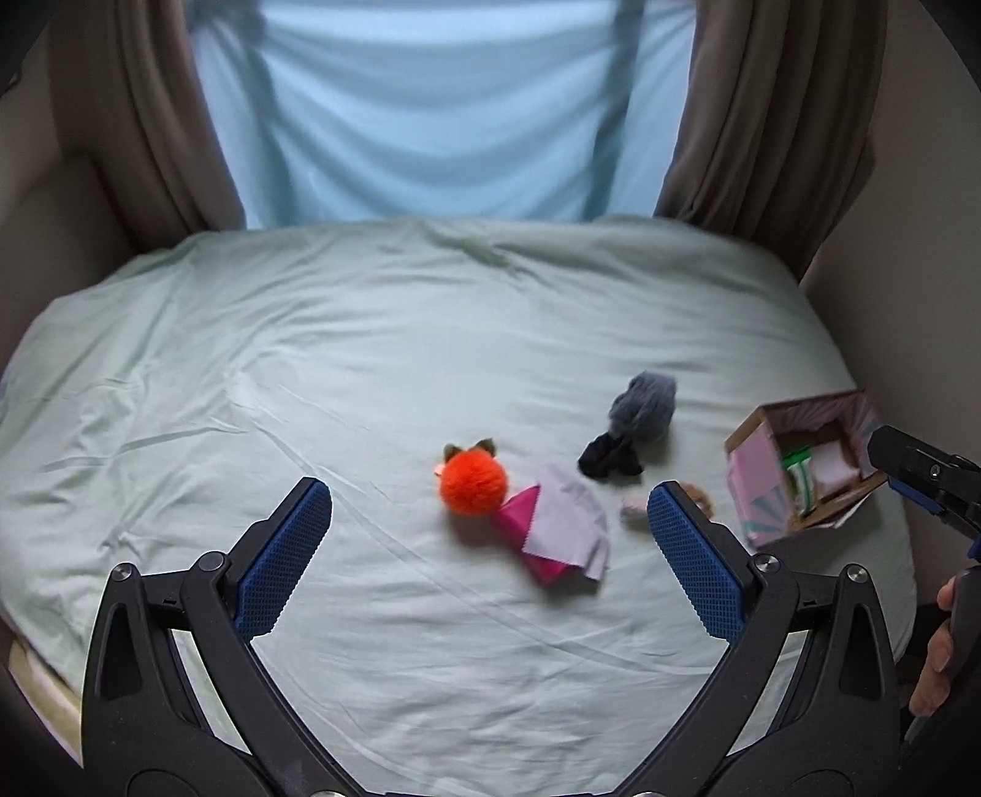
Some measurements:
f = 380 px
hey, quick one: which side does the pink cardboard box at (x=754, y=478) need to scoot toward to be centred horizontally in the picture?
left

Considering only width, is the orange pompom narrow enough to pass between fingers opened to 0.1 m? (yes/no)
yes

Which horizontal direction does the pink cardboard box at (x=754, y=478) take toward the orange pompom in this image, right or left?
left

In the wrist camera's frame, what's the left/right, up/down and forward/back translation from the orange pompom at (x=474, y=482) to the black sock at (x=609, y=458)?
right 0.162 m; up 0.006 m; forward 0.070 m

